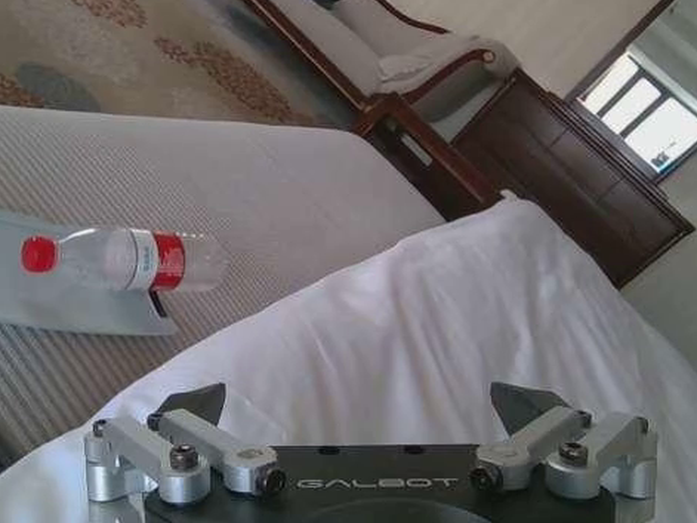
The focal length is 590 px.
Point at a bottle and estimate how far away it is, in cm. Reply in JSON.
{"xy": [110, 260], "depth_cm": 55.4}
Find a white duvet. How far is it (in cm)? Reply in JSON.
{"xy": [386, 353], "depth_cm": 48.1}
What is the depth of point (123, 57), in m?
2.133
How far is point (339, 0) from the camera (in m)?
3.679
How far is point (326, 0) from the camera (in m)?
3.619
